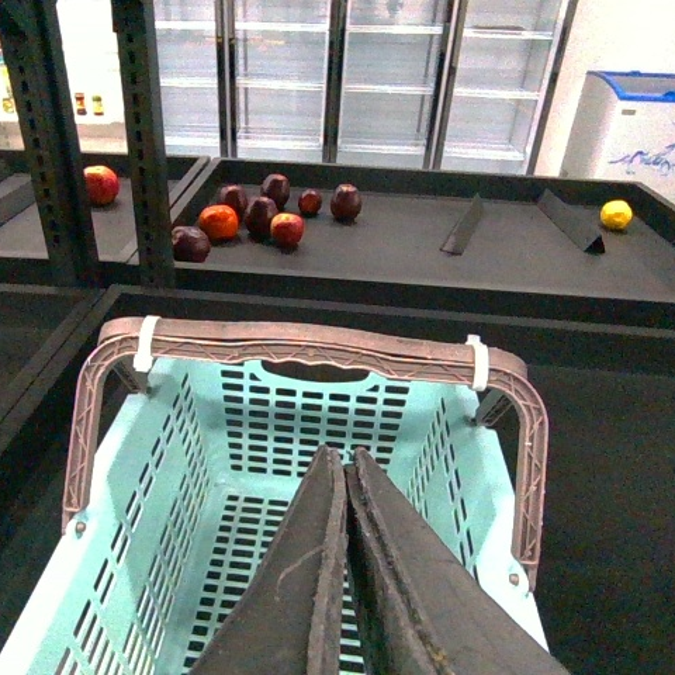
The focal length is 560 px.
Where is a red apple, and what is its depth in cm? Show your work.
Location: (287, 225)
Edge pixels: (287, 213), (287, 248)
Apparent size = 248 − 213 = 35 px
Physical size ≈ 7.8 cm
Distance = focal length × physical size ÷ apparent size = 560 × 7.8 ÷ 35 = 124.8 cm
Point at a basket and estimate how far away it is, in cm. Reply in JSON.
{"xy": [197, 467], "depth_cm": 57.3}
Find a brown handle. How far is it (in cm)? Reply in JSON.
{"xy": [200, 341], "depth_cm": 34.3}
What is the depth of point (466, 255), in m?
1.252
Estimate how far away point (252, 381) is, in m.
0.567
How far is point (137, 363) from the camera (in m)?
0.342
